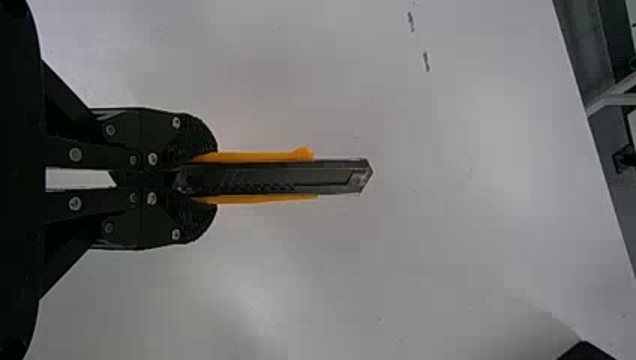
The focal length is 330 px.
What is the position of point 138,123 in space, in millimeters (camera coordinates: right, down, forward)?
(-72, -22, 131)

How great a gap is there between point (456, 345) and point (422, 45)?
12.78 inches

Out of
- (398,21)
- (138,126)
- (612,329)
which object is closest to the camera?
(138,126)

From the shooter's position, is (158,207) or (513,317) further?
(513,317)

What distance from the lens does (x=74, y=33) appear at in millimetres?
219

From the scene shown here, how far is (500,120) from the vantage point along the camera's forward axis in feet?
1.037

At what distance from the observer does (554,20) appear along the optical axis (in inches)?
11.96

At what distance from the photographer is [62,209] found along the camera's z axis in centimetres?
9.7

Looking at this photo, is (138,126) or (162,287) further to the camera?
(162,287)

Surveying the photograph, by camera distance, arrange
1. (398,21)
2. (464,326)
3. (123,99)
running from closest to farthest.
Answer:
1. (123,99)
2. (398,21)
3. (464,326)

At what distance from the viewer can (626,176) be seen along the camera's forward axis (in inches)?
55.39

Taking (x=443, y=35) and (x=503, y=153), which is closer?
(x=443, y=35)

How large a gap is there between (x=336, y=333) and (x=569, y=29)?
4.681 feet

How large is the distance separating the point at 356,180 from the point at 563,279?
362mm

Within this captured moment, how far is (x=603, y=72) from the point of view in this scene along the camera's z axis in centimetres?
125.7

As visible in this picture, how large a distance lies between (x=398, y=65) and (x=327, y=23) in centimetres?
7.0

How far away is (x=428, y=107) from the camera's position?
0.294 metres

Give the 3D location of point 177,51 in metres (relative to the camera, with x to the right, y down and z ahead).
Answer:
(-0.103, -0.093, 0.236)

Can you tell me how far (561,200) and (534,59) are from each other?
159 millimetres

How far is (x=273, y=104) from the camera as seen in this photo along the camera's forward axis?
0.261 metres

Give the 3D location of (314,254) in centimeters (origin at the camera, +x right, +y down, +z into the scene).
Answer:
(-0.4, 7.0, 29.9)

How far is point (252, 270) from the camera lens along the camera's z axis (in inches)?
11.34

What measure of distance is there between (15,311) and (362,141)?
0.800 ft
